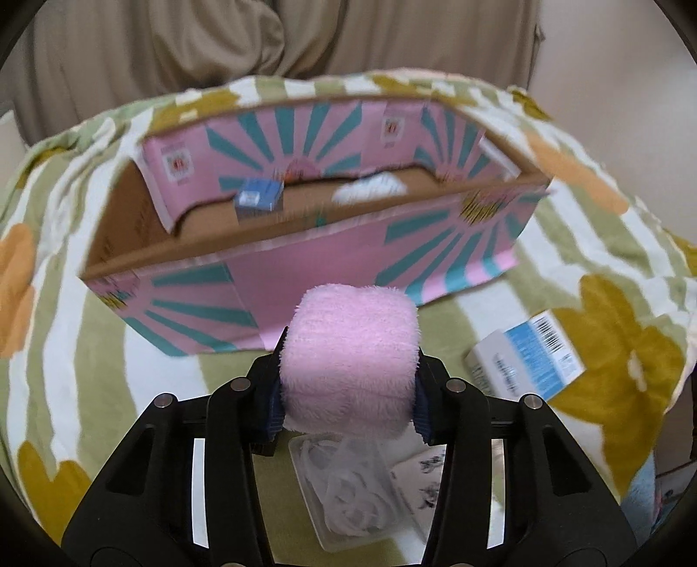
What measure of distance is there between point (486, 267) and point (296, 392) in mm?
189

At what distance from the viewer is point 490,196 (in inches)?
5.52

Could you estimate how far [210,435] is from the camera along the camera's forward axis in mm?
54

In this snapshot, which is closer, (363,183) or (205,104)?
(363,183)

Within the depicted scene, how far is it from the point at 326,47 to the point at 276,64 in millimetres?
189

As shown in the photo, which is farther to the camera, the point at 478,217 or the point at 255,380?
the point at 478,217

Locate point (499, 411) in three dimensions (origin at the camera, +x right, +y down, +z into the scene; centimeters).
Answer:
(4.8, 4.7, 6.7)

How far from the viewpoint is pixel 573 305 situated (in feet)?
0.676

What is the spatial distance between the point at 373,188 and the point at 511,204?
0.377 feet

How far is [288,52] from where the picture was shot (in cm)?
58.4

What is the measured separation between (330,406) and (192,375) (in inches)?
5.19

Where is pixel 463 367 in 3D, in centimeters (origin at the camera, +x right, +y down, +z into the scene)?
(8.6, 7.6, 17.9)

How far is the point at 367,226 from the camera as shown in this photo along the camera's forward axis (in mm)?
121

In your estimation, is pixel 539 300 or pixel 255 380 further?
pixel 539 300

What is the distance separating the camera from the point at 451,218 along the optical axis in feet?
0.460

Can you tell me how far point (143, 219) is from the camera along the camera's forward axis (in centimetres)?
15.9

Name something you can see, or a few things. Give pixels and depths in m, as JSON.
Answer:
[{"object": "fluffy pink roll", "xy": [349, 353], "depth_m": 0.090}, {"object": "small blue carton", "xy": [257, 198], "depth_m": 0.210}, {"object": "pink-and-teal cardboard box", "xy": [305, 257], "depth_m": 0.122}, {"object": "white patterned pack", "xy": [370, 187], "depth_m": 0.225}]

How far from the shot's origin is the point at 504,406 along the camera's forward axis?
0.227 ft
